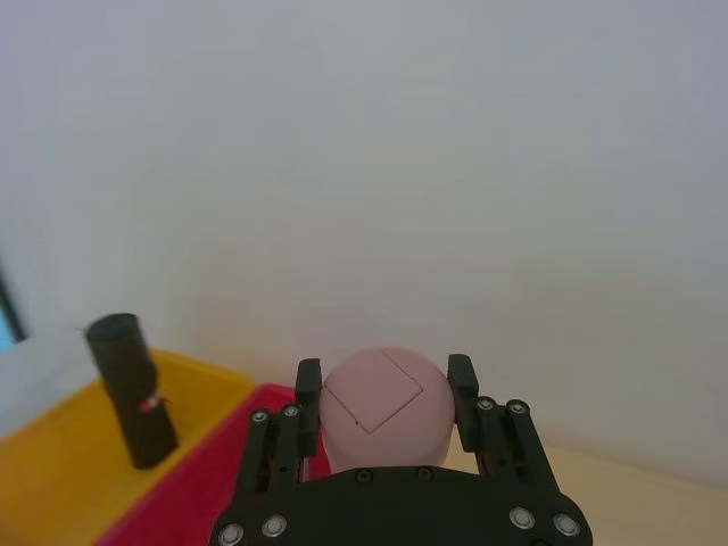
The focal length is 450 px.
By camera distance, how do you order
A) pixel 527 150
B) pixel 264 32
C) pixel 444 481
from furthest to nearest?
pixel 264 32 > pixel 527 150 > pixel 444 481

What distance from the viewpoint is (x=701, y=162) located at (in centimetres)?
28.2

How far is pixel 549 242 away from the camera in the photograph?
0.34m

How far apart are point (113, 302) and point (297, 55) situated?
47.6cm

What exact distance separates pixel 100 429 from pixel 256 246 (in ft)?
0.88

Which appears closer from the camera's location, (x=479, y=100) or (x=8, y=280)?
(x=479, y=100)

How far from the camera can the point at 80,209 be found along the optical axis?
0.60m

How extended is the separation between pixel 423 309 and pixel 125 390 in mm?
287

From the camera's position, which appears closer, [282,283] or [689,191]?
[689,191]

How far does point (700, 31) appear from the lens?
0.26m

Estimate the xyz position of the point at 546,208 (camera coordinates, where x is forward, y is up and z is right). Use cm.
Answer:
(33.3, 4.7, 13.6)

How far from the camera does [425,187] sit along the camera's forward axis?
369mm

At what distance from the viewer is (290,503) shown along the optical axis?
0.346ft

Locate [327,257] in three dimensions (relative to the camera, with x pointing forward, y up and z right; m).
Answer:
(0.442, 0.014, -0.037)

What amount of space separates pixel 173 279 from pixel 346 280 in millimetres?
256

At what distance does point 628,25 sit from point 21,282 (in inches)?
36.26

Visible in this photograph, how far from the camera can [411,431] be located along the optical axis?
0.480ft

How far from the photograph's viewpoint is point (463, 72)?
0.33 metres

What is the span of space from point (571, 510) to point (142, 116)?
0.53 m

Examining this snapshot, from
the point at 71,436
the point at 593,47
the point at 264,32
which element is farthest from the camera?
the point at 71,436

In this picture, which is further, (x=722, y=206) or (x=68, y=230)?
(x=68, y=230)

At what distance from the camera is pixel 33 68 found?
21.25 inches

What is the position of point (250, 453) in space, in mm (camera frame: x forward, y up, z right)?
(133, -54, -34)
